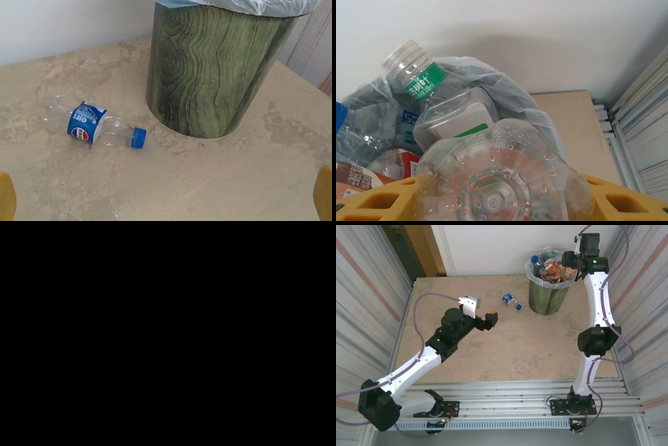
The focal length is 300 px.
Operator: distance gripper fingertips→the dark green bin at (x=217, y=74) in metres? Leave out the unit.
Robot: 0.336
